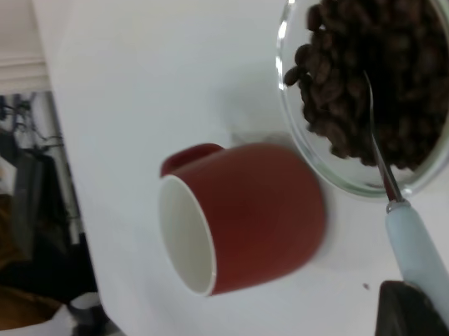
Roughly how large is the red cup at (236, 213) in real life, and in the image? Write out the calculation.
Real span ≈ 11.1 cm
Opposite edges: (161, 230), (322, 194)
Apparent span = sqrt((322 - 161)^2 + (230 - 194)^2) = 165 px
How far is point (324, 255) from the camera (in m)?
0.346
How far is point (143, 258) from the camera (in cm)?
67.4
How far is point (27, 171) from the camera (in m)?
1.445
